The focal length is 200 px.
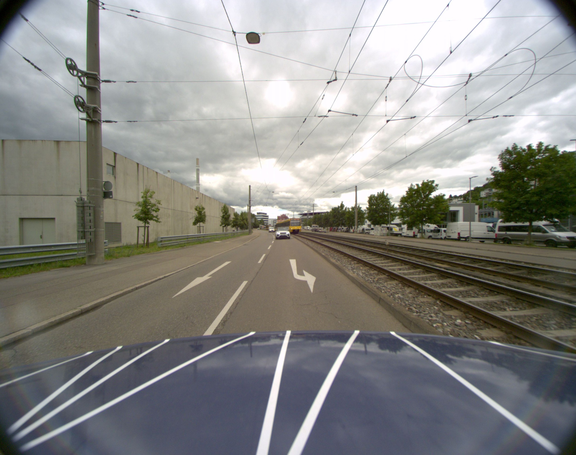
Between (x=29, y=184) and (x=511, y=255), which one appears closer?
(x=511, y=255)

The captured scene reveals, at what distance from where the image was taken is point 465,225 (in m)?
24.3

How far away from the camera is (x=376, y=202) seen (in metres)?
38.3

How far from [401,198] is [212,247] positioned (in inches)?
1024

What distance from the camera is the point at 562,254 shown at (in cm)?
1142

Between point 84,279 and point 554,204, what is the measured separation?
92.3 feet

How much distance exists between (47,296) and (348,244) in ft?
52.3

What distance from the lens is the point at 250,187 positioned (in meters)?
45.3

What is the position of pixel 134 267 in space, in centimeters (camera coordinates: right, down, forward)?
(-660, 160, 861)

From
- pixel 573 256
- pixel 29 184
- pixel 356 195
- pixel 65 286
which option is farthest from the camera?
pixel 356 195

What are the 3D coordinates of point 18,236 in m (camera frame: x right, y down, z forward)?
(-17.97, 0.41, 13.44)

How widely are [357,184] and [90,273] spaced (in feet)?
154

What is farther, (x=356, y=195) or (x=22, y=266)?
(x=356, y=195)

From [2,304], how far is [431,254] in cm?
1544

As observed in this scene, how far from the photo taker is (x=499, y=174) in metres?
16.7

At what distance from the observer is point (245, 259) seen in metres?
10.9

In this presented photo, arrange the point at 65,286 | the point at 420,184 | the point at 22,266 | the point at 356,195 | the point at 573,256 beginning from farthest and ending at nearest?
the point at 356,195 > the point at 420,184 > the point at 573,256 > the point at 22,266 > the point at 65,286

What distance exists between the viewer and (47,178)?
530 inches

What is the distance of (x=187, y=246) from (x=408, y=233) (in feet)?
107

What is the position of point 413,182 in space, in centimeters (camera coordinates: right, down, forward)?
(1664, -632, 2716)

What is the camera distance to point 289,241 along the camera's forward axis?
22.2 meters

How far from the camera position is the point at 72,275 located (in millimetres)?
7144

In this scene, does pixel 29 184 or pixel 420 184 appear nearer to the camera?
pixel 29 184
